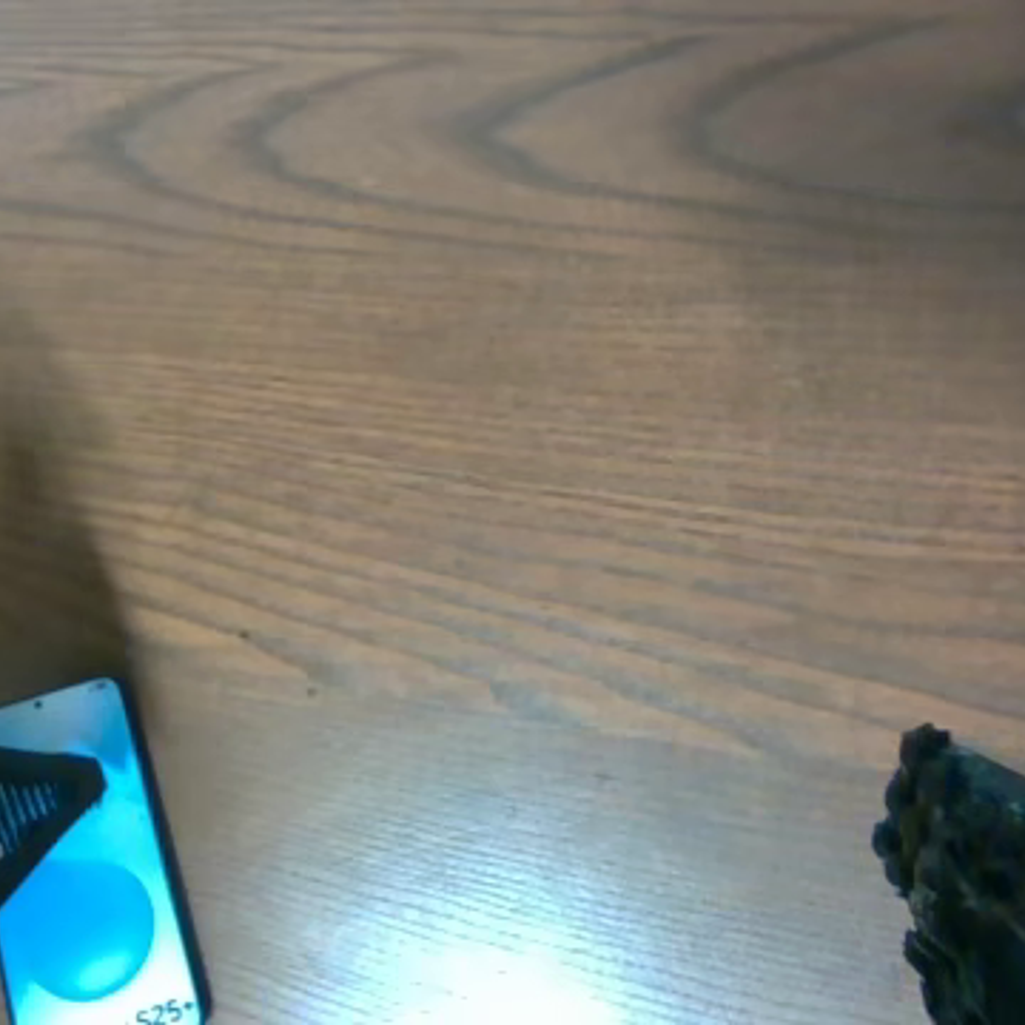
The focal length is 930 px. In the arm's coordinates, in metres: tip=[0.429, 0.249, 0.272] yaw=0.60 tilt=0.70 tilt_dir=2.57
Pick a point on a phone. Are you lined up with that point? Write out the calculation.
Phone: at (92, 923)
Going straight down, the gripper lands at: (619, 744)
Gap right in the picture ≈ -0.209 m
Gap up in the picture ≈ -0.074 m
Picture right, in the arm's axes = (cos(yaw), sin(yaw)) = (cos(0.60), sin(0.60)) = (0.825, 0.565)
Picture up, in the arm's axes = (-sin(yaw), cos(yaw)) = (-0.565, 0.825)
Move = gap right × picture right + gap up × picture up = -0.209 × (0.825, 0.565) + (-0.074) × (-0.565, 0.825) = (-0.131, -0.179) m
New position = tip + move = (0.429, 0.249) + (-0.131, -0.179) = (0.298, 0.070) m
Length of the move = √((-0.131)² + (-0.179)²) = 0.222 m
Lined up (within 0.02 m)? 0.222 ≥ 0.02, so no
